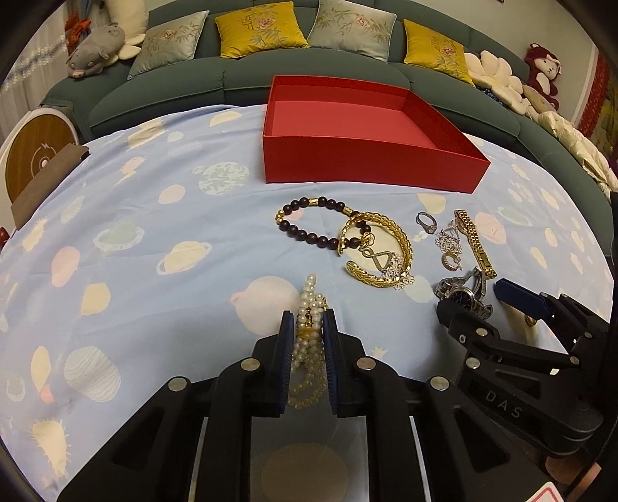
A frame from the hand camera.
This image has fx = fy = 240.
is the spot at pixel x=119, y=341 nearer to camera compared to the red box at x=370, y=162
(yes/no)
Yes
Estimate the distance that separates the red box at x=370, y=162 and the spot at pixel x=319, y=168. Round it.
I'd say 5 centimeters.
In terms of distance from the camera, by what margin does the spot at pixel x=354, y=179 exceed the spot at pixel x=299, y=275? Round it.
I'd say 5 centimeters.
Which one is closer up, the spot at pixel x=466, y=205 or the spot at pixel x=385, y=220?
The spot at pixel x=385, y=220 is the nearer one.
does the spot at pixel x=319, y=168 sit closer to the lens than the spot at pixel x=469, y=272 does
(yes/no)
No
How far do you reckon the spot at pixel x=469, y=272 is from the spot at pixel x=466, y=205? Round it.
I'd say 9 centimeters.
